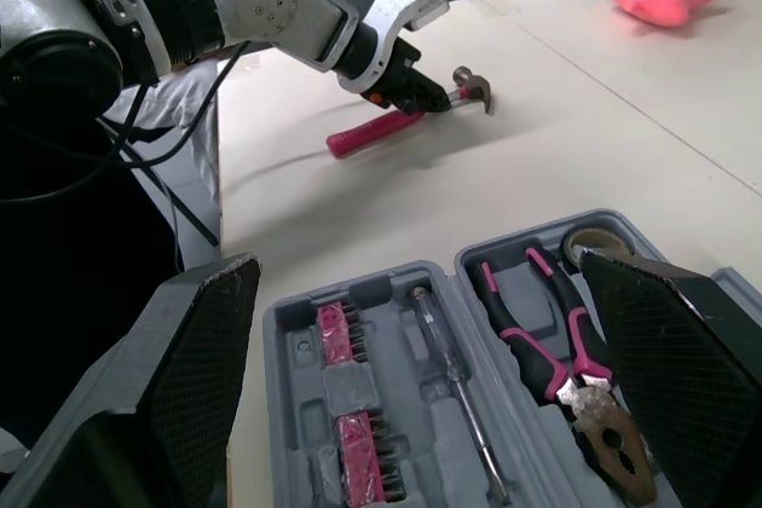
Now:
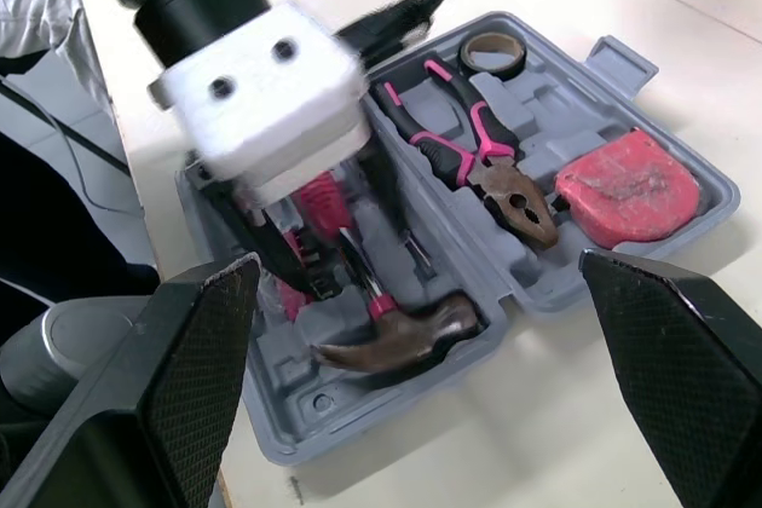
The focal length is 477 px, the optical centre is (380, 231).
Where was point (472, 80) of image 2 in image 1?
[573, 279]
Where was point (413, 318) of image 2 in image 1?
out of view
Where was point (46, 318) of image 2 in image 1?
hidden
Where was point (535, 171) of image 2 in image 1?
hidden
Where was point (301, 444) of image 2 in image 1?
out of view
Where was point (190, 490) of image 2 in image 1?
on the gripper
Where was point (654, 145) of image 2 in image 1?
out of view
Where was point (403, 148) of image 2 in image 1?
[492, 341]
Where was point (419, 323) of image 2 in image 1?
out of view
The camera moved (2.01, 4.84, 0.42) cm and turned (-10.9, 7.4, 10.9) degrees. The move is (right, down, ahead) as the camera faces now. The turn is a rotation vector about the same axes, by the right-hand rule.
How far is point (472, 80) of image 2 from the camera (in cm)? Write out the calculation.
Match in image 1: (573, 279)
Lens distortion: small
Corrected for the turn = (573, 279) rotated by (10.9, -7.4, -10.9) degrees = (502, 158)
Disparity in y = 158 - 80 = 78 px
Pixels from centre = 158 - 231 = -73 px
Depth = (focal length × move down - pixels from centre × move ahead) / disparity = (477 × 4.84 - (-73) × 0.42) / 78 = (2308.68 - (-30.66)) / 78 = 2339.34 / 78 = 30.0 cm
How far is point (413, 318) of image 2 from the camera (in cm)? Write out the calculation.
Match in image 1: out of view, so can't triangulate
Depth by eye ≈ 21.8 cm
